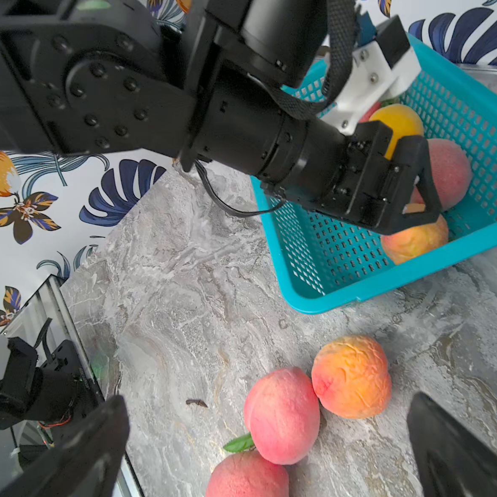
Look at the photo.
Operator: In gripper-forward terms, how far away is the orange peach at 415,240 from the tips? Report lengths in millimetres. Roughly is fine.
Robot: About 194 millimeters, forward only.
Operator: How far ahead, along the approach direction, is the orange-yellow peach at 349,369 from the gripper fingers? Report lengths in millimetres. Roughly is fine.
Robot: 117 millimeters from the fingertips.
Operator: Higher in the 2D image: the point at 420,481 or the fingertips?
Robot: In the 2D image, the fingertips appear higher than the point at 420,481.
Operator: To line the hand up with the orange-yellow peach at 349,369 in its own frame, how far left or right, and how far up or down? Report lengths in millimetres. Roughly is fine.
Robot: It's 68 millimeters to the right and 112 millimeters down.
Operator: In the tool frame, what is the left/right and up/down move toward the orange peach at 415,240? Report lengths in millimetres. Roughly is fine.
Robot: To center the orange peach at 415,240 on the tool axis, the gripper moves 140 millimeters to the right and 31 millimeters down.
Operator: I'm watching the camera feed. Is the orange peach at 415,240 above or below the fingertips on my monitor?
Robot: The orange peach at 415,240 appears above the fingertips in the 2D image.
